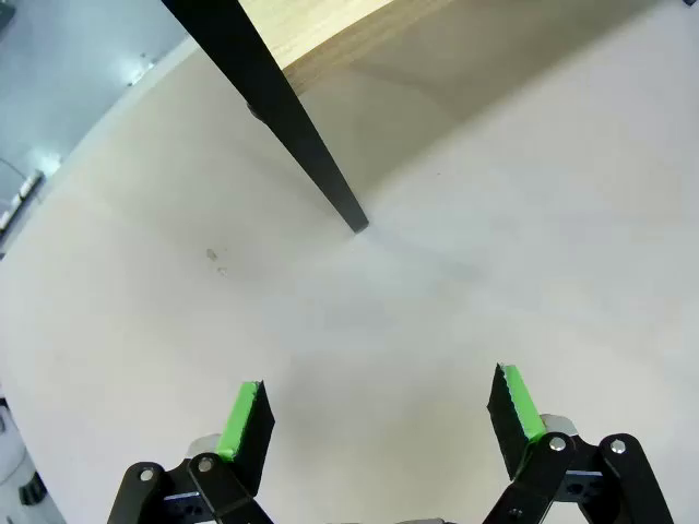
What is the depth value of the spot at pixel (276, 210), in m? 0.250m
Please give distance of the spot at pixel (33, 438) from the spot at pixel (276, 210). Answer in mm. 326mm
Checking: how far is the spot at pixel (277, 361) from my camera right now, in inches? 9.4in
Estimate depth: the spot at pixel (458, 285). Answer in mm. 228mm
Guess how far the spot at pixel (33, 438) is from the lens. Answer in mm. 267mm
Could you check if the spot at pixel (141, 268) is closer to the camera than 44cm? yes
